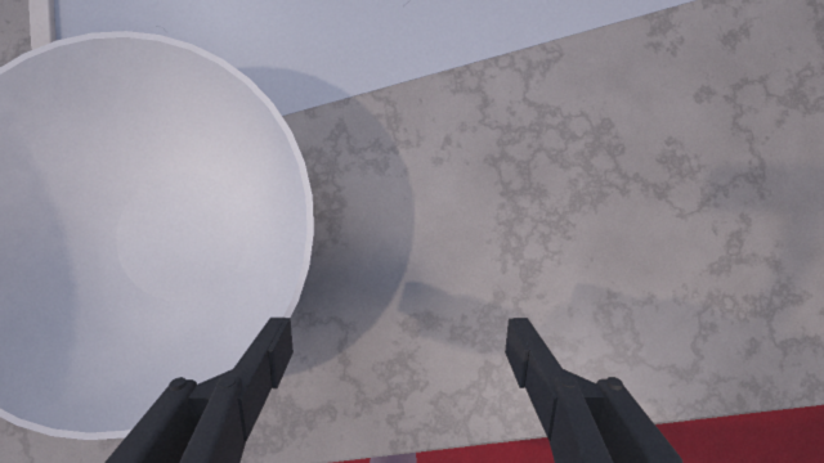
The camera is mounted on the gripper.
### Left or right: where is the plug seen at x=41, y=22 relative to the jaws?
left

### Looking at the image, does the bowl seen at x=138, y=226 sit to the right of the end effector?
no

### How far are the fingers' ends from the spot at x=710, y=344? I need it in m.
~0.201 m

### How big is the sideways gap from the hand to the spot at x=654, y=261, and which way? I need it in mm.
157 mm right

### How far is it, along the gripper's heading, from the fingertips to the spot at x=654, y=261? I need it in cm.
~7.5 cm

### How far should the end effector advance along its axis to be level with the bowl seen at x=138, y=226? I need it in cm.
~8.3 cm

